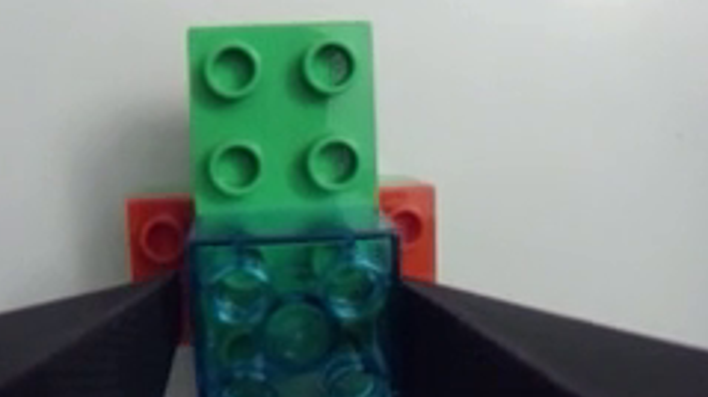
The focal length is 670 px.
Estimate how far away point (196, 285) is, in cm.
9.4
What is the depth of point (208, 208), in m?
0.105
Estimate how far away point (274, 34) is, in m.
0.106
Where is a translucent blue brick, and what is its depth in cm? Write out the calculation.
Position in the image: (291, 294)
Opposite edges: (193, 332), (385, 326)
Span in pixels = √((385 − 193)² + (332 − 326)²) = 192 px
Real span ≈ 2.8 cm
Depth = focal length × real span ÷ span in pixels = 670 × 2.8 ÷ 192 = 9.8 cm
